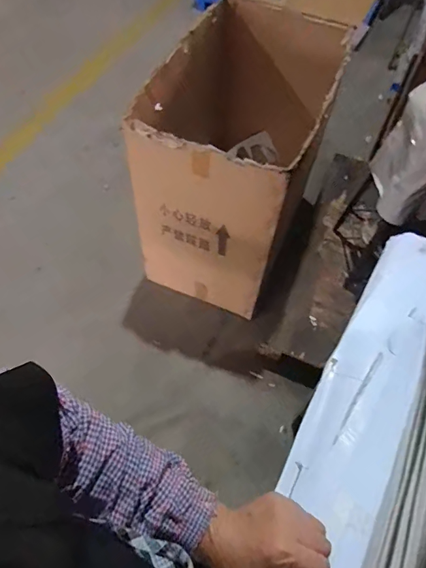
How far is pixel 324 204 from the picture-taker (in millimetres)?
2016

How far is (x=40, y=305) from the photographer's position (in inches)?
68.22

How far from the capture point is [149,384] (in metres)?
1.63

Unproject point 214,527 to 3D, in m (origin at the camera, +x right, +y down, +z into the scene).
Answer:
(0.002, 0.245, 0.415)

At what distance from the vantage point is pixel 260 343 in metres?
1.59

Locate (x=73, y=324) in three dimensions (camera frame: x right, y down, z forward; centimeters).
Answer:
(-57.6, 16.9, 171.5)

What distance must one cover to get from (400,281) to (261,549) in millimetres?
411

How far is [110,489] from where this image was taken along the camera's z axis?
39.3 centimetres

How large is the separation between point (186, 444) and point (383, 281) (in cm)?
116.1

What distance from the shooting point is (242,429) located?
60.48 inches

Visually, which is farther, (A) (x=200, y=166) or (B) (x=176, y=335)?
(B) (x=176, y=335)

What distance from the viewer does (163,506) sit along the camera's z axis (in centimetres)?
40.3

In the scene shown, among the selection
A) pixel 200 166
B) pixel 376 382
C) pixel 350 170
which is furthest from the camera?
pixel 350 170

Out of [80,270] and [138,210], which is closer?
[138,210]

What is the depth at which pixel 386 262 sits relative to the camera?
2.112 feet

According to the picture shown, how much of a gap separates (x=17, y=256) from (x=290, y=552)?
2.10 m

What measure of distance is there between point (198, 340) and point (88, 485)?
1.26 meters

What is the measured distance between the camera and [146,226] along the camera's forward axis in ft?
4.73

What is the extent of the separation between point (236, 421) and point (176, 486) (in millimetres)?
1177

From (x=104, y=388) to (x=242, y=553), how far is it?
133.6 cm

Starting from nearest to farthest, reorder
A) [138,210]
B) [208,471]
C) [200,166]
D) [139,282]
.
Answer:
[200,166], [138,210], [208,471], [139,282]

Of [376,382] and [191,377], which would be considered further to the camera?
[191,377]

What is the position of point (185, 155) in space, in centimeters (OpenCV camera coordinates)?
(-7.1, -33.7, 109.8)
